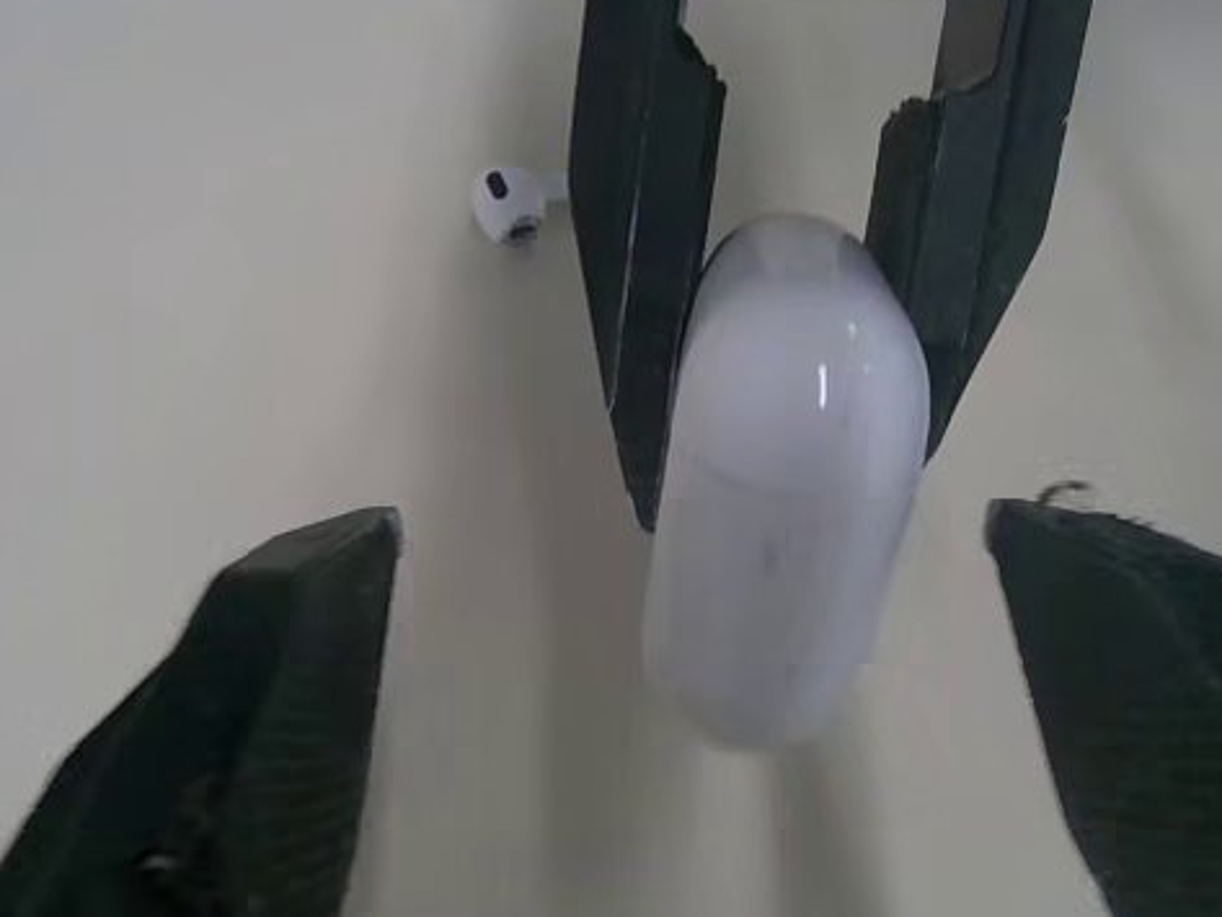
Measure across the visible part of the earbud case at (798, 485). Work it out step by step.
Actual size ≈ 2.1 cm
Opposite edges: (665, 466), (913, 502)
Apparent size = √((913 − 665)² + (502 − 466)²) = 251 px
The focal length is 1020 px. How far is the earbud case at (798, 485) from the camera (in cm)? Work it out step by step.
Depth = focal length × actual size ÷ apparent size = 1020 × 2.1 ÷ 251 = 8.5 cm
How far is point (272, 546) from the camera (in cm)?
8.8
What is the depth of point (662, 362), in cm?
10.5
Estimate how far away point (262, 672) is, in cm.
6.8
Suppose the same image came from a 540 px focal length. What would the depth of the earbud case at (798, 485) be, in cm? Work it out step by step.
Depth = focal length × actual size ÷ apparent size = 540 × 2.1 ÷ 251 = 4.5 cm
